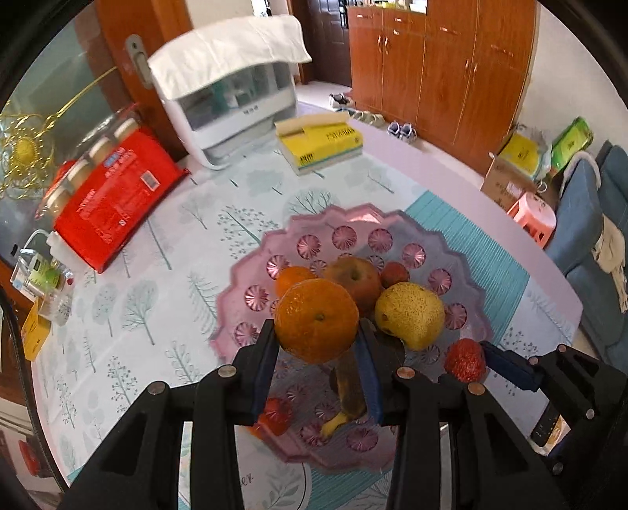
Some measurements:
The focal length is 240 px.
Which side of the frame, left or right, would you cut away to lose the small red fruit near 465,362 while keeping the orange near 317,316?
right

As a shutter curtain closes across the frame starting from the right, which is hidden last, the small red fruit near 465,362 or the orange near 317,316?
the orange

